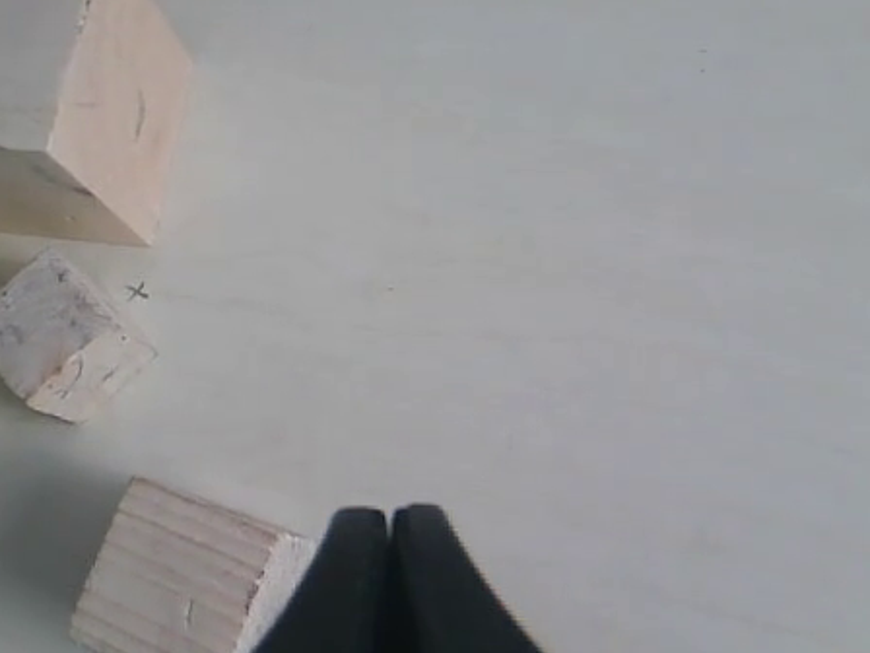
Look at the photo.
Which way should the gripper drift, left or right, to steer clear of the smallest cube seen at (59,341)?
Right
If the image is revealed gradually from the bottom up, which of the big pale block seen at (16,78) or the smallest cube seen at (59,341) appears first?
The smallest cube
To grab the big pale block seen at (16,78), should the gripper move toward the left or right side of the image?
Left
If the camera image is displayed rotated a half-turn, which side, left or right, would the smallest cube seen at (59,341) be on relative to the small block seen at (193,578)?
Right
Which side edge, right or left, could the small block seen at (193,578) reach with the shorter sideways trip?
Left
Sliding the big pale block seen at (16,78) straight sideways out of the frame, which way is the shorter trip, left or right?
Left
